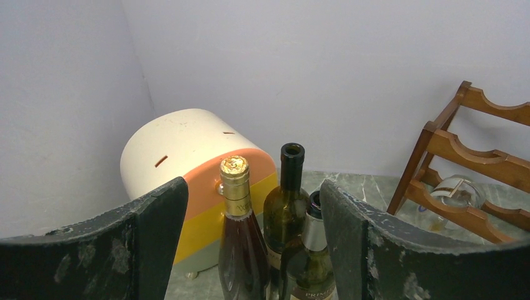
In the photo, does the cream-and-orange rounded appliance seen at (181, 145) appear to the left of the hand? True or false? true
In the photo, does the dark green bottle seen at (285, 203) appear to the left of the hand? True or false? false
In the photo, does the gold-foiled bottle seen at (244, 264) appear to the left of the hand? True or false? true
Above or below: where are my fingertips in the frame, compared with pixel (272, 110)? below
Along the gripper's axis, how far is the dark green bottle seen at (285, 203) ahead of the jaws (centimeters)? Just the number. 9.3
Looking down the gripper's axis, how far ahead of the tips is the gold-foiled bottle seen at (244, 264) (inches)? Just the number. 0.9
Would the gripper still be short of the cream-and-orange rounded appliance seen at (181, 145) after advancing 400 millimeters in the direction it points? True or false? false
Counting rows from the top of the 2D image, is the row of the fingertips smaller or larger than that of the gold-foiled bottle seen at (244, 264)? smaller
